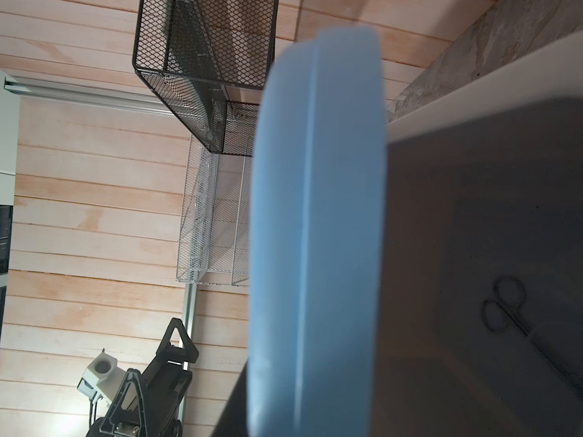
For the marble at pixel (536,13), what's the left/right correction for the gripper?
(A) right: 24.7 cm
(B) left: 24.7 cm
A
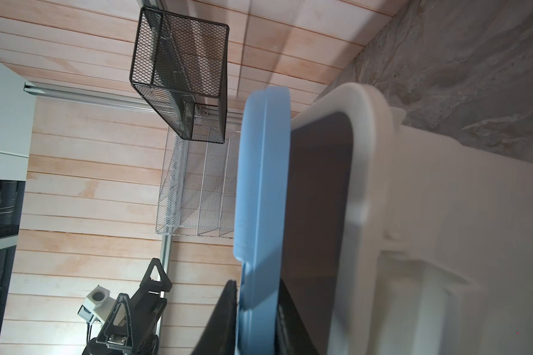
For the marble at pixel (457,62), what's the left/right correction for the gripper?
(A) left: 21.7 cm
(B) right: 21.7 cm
B
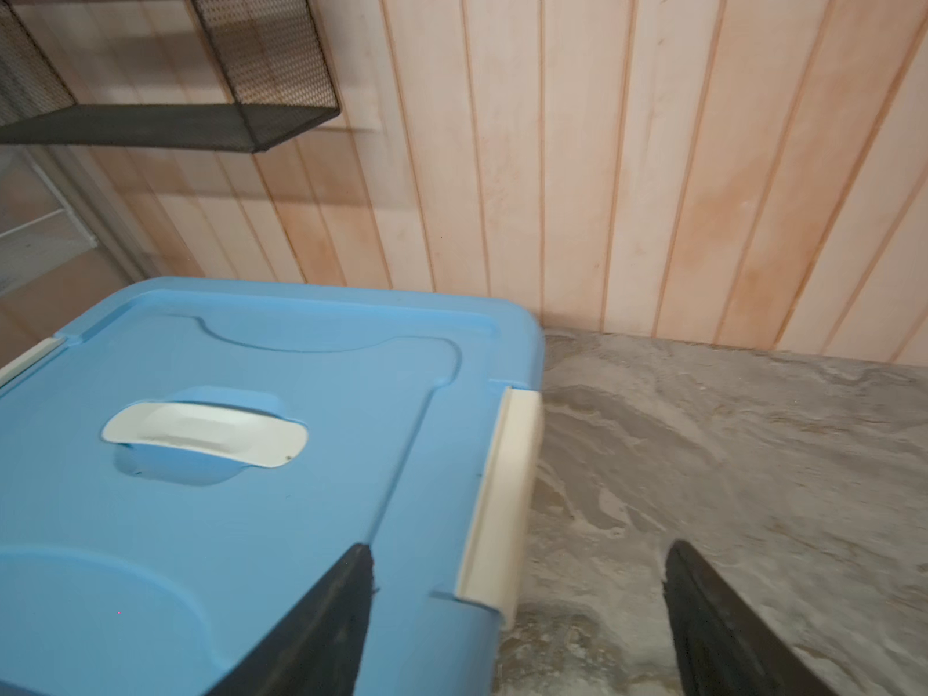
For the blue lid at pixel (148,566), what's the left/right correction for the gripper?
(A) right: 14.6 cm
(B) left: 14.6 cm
B
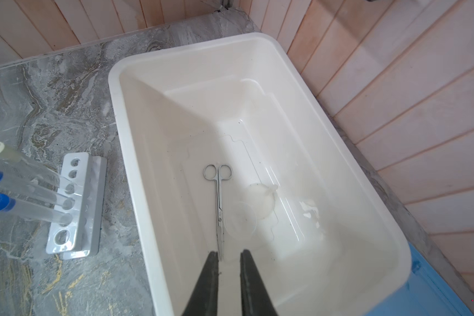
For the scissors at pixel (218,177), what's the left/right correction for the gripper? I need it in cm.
left: 1.7 cm
